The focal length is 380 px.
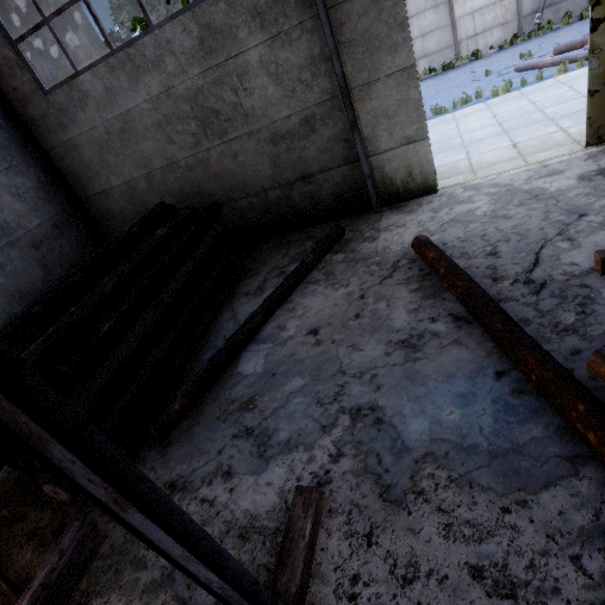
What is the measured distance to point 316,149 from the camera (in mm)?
8464

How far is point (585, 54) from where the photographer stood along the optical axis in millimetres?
12376

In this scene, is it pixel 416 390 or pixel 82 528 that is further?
pixel 416 390

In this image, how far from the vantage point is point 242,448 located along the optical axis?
4595mm

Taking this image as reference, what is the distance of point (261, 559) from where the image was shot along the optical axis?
343 cm

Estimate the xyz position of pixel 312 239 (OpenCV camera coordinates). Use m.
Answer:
(0.24, -1.43, 8.93)

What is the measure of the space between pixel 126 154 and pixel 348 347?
7747 mm

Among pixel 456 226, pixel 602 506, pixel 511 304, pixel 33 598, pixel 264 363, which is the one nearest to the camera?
pixel 33 598

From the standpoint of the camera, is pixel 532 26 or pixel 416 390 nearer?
pixel 416 390

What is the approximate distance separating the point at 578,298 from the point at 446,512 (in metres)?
3.10

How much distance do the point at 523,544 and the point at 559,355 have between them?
2.05m

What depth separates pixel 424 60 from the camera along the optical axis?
21111 millimetres

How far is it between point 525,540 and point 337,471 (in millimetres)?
1696

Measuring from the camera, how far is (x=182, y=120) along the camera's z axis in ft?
28.6

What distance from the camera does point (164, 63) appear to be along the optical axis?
26.6 feet

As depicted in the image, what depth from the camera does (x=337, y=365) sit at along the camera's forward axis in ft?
17.0

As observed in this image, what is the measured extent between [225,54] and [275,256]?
13.5ft

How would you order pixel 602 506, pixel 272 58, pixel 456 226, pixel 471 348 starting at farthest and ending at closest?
pixel 272 58 → pixel 456 226 → pixel 471 348 → pixel 602 506

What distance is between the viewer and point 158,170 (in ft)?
31.5

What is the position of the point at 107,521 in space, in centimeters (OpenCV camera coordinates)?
(-232, 262, 444)

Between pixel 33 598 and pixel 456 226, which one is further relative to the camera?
pixel 456 226

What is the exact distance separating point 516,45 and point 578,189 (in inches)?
673

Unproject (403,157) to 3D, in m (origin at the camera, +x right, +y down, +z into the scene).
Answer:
(2.13, -3.03, 8.18)
